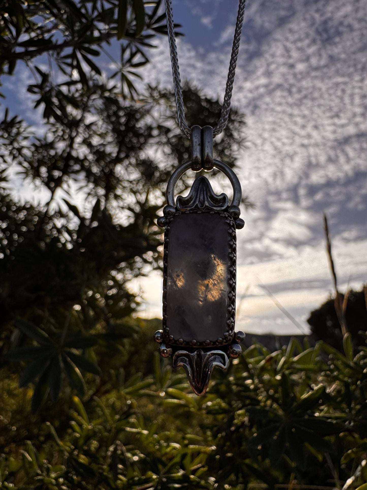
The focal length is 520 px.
Determine the distance from the translucent gemstone at (198, 277) to the pendant at (199, 269).
0.2 centimeters

Please estimate how far the oxidized silver setting at (228, 214) lies from the pendant bail at (207, 148).
1.6 centimeters

Work out how far the pendant bail at (207, 148) is from the camera's viewpoint.
A: 11.9 centimeters
B: 65.1 centimeters
C: 21.0 centimeters
D: 37.0 centimeters
A: 11.9 centimeters

Guess how far the bottom leaf-shaped finial is from the lens.
A: 5.5 centimeters
B: 22.8 centimeters
C: 11.2 centimeters
D: 46.4 centimeters
C: 11.2 centimeters

Checking: how far is the arched silver loop from my camera right now?
A: 21.7 centimeters
B: 12.1 centimeters
B: 12.1 centimeters

